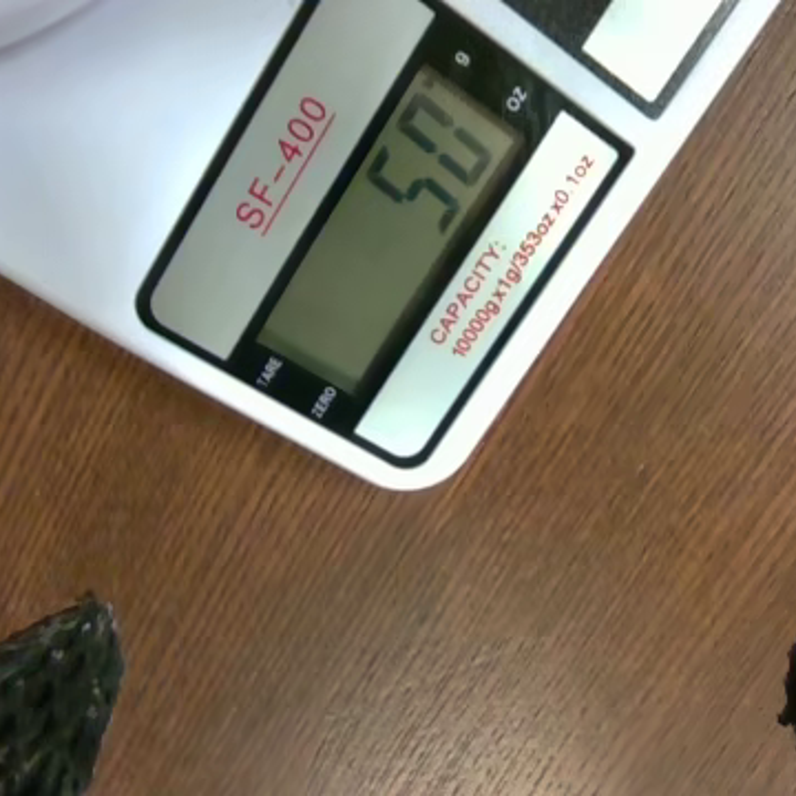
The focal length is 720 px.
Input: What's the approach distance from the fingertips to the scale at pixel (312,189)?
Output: 4.7 centimeters
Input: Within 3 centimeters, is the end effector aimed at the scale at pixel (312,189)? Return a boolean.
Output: false
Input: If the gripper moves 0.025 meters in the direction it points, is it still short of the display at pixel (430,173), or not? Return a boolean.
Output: true
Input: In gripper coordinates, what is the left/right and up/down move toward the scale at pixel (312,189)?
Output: left 2.4 centimeters, up 5.2 centimeters
